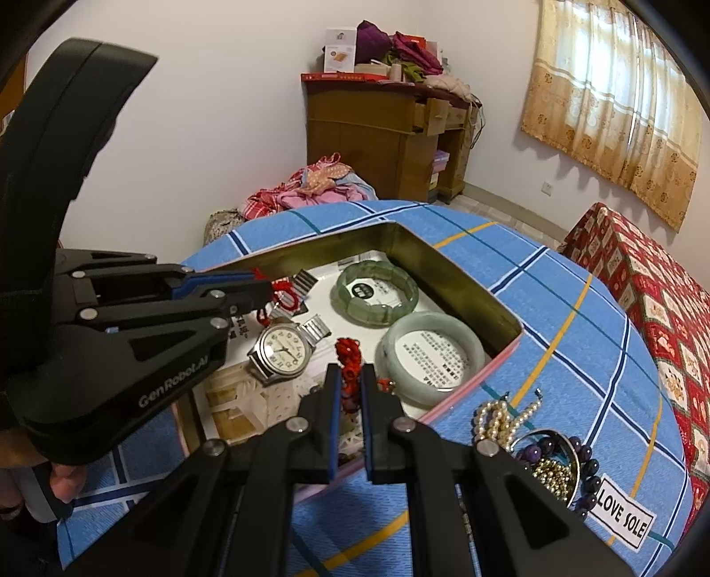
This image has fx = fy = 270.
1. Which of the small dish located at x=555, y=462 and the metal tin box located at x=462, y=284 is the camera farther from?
the metal tin box
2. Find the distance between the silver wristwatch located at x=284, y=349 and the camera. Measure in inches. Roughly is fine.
~7in
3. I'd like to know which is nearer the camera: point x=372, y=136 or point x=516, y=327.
point x=516, y=327
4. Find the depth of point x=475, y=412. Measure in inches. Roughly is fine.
~6in
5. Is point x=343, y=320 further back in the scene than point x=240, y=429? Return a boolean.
true
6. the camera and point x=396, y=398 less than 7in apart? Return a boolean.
true
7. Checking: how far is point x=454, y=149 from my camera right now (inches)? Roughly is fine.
~59in
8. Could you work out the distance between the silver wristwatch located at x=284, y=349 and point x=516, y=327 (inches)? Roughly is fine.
~6in
